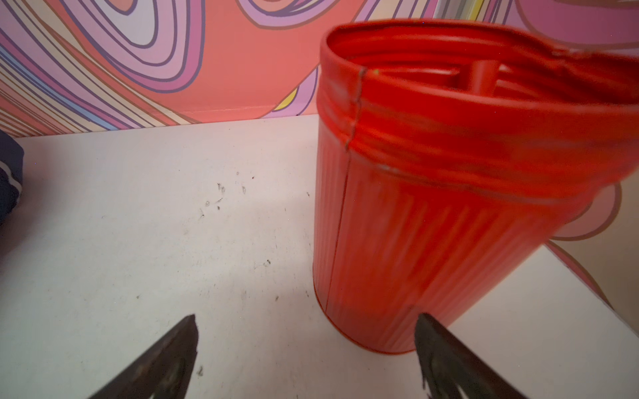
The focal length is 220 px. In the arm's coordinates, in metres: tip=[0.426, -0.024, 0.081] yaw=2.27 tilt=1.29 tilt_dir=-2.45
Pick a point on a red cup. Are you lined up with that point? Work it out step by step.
Red cup: pixel (480, 125)
Where the gripper would land if lowered straight down: (310, 371)
Error right in the image: about 0.039 m
Error up in the image: about 0.015 m
Image right, in the arm's axes = (cos(yaw), sin(yaw)) = (cos(2.27), sin(2.27)) = (-0.644, 0.765)
Image up, in the arm's axes = (-sin(yaw), cos(yaw)) = (-0.765, -0.644)
Move = error right * image right + error up * image up = 0.039 * (-0.644, 0.765) + 0.015 * (-0.765, -0.644) = (-0.037, 0.020) m
New position = tip + move = (0.426, -0.024) + (-0.037, 0.020) = (0.389, -0.004) m
Distance to move = sqrt((-0.037)^2 + 0.020^2) = 0.042 m
Lined up (within 0.02 m)? 0.042 >= 0.02, so no
